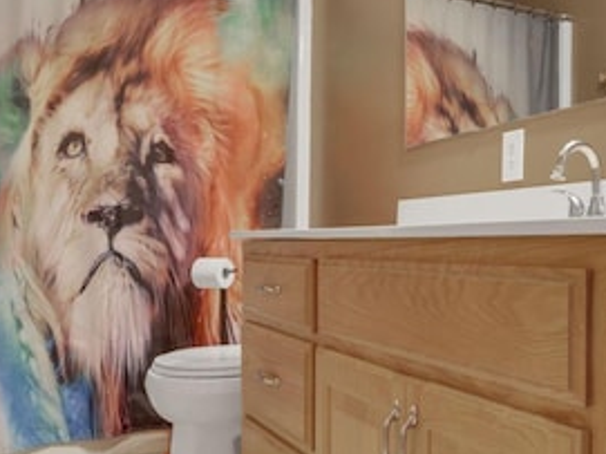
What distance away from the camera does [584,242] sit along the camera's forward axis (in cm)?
77

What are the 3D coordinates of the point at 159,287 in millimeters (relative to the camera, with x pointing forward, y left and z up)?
(2681, 515, -231)

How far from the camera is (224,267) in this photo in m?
2.61

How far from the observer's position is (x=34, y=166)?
2.54 m

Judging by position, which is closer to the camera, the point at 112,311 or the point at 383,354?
the point at 383,354

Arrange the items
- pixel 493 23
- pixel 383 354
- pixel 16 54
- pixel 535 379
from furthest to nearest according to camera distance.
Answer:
1. pixel 16 54
2. pixel 493 23
3. pixel 383 354
4. pixel 535 379

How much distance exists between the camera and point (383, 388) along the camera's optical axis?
1179mm

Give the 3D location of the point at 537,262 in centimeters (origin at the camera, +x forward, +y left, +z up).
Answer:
(84, -30, -5)

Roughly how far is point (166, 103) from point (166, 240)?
0.51 meters

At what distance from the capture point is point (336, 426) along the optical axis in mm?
1353

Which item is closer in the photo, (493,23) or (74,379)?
(493,23)

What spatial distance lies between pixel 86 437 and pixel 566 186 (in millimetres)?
1900

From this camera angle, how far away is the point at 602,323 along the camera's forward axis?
2.44 feet

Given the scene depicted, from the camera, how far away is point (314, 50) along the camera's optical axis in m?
2.91

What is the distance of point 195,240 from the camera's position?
108 inches

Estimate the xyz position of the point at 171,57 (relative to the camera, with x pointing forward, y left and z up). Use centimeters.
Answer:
(272, 47, 63)

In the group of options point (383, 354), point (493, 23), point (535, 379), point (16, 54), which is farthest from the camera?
point (16, 54)

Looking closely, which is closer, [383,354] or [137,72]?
[383,354]

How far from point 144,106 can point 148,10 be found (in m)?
0.36

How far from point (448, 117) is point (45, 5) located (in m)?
1.48

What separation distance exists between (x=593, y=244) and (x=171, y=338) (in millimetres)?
2141

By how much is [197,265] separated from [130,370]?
46cm

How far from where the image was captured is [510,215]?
67.9 inches
